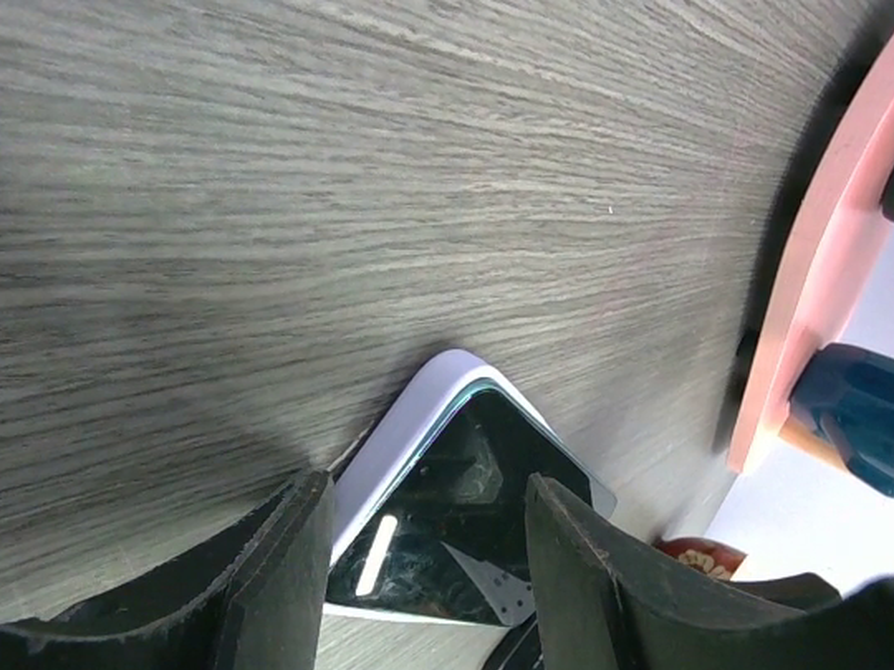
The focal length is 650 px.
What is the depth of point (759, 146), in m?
0.27
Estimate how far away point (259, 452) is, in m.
0.13
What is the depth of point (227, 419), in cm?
12.2
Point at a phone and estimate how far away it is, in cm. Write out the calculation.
Pixel: (429, 546)
Edges: (376, 618), (538, 413)
Apparent size = √((538 − 376)² + (618 − 413)²) = 261 px
True size ≈ 7.4 cm
Distance from the camera = focal length × true size / apparent size = 650 × 7.4 / 261 = 18.4 cm
